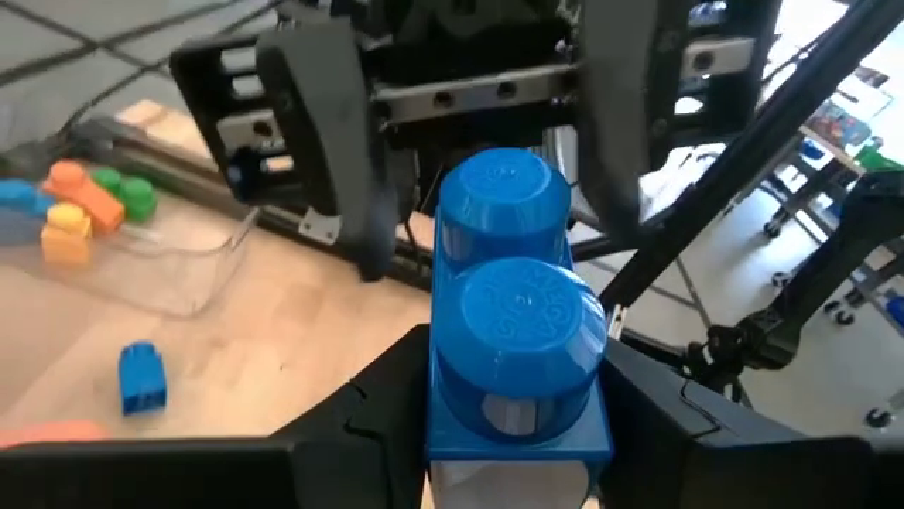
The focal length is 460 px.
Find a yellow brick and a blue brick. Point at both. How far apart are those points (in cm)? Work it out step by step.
Yellow brick: pixel (64, 246), depth ≈ 44.0 cm
Blue brick: pixel (143, 376), depth ≈ 38.2 cm
Offset across the image ≈ 16.2 cm
Depth offset = 44.0 - 38.2 = 5.8 cm
Distance = sqrt(offset across the image^2 + depth offset^2) = sqrt(16.2^2 + 5.8^2) = 17.2 cm
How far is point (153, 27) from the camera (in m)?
2.458
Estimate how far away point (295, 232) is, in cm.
61.2
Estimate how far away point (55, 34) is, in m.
2.084
